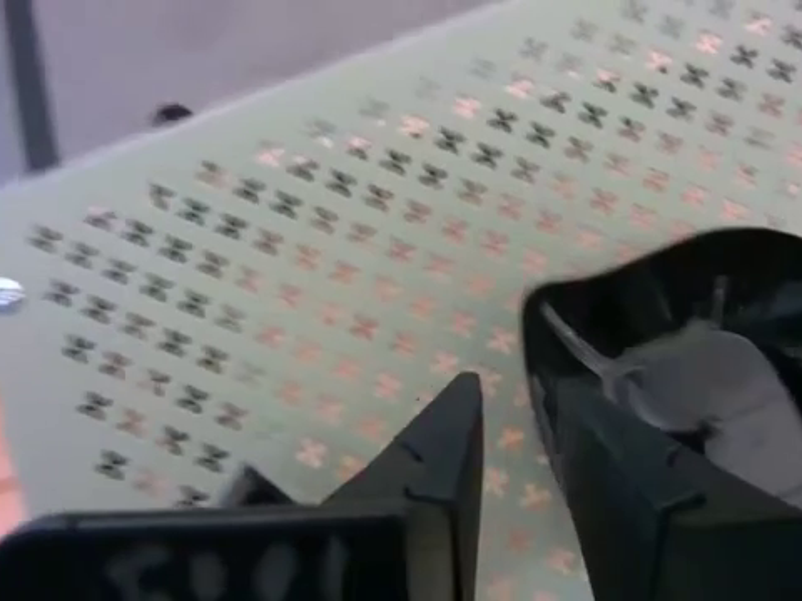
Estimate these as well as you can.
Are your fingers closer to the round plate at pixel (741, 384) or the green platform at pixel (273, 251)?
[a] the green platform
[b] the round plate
[b] the round plate
